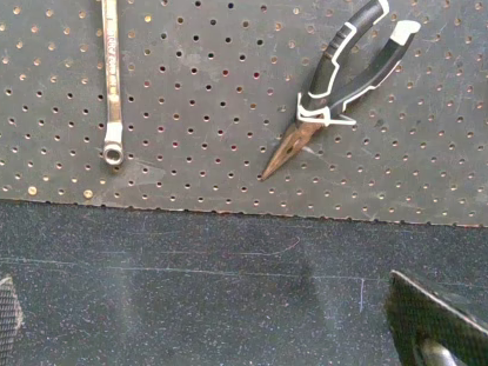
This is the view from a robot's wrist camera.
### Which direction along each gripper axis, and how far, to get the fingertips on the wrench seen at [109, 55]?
left: 8.1 cm, then up: 1.1 cm, then forward: 23.0 cm

